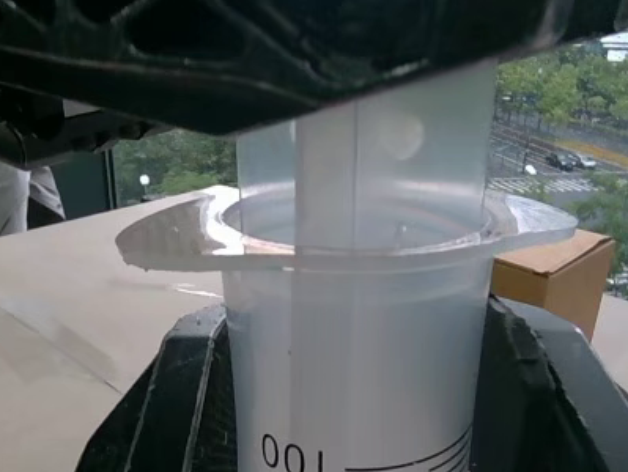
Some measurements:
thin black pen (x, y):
Not in this picture
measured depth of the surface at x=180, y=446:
6.3 centimeters
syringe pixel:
x=362, y=427
